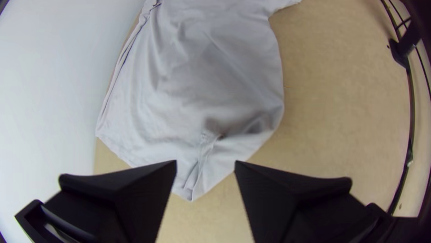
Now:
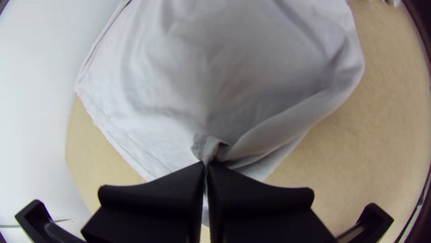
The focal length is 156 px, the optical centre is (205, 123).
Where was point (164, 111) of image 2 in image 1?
[164, 139]
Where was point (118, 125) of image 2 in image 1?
[137, 155]
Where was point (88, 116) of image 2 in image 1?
[112, 153]
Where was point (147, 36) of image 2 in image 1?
[144, 91]
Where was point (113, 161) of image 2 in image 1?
hidden
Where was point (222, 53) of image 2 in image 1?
[189, 98]
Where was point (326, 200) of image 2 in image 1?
hidden
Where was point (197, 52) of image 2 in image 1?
[176, 100]
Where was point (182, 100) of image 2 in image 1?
[173, 130]
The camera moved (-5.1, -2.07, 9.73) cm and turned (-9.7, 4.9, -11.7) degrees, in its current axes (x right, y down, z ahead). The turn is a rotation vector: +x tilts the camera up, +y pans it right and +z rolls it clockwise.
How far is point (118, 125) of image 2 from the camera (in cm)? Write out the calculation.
Same point in image 1: (137, 155)
Lens distortion: too large to triangulate
Estimated depth ≈ 20.8 cm
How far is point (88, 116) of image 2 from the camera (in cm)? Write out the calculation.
Same point in image 1: (112, 153)
Lens distortion: too large to triangulate
Estimated depth ≈ 26.2 cm
